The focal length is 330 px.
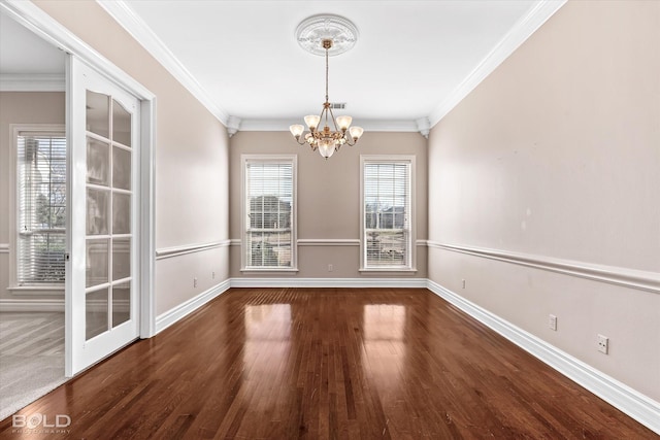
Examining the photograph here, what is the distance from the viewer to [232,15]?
309 centimetres

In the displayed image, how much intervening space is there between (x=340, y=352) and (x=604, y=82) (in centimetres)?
286

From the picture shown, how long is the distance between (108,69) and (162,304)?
2377 millimetres

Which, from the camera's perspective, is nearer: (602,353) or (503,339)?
(602,353)

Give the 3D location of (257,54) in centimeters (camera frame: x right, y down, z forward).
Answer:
(-82, -188, 378)

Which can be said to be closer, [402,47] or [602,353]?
[602,353]

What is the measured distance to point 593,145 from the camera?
7.79 feet

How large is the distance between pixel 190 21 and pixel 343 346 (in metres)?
3.41

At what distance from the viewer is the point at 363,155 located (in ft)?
20.6

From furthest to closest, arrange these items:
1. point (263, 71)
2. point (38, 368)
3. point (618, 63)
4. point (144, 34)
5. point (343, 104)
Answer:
point (343, 104) > point (263, 71) > point (144, 34) > point (38, 368) > point (618, 63)

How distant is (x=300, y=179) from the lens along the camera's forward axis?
629 cm

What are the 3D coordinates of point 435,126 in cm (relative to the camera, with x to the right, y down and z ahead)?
(186, -165, 588)

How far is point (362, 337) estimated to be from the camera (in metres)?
3.43

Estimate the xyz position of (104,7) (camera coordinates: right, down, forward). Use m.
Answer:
(-1.87, -1.76, 2.77)

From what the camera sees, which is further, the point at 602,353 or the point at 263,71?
the point at 263,71

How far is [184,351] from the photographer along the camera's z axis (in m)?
3.05

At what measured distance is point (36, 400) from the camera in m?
2.16

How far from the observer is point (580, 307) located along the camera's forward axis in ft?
8.20

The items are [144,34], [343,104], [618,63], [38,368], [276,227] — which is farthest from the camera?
[276,227]

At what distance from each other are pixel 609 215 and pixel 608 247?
0.70 ft

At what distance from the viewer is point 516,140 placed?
11.0 feet

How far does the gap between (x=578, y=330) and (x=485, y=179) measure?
6.49 feet

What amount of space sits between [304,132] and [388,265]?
299 centimetres
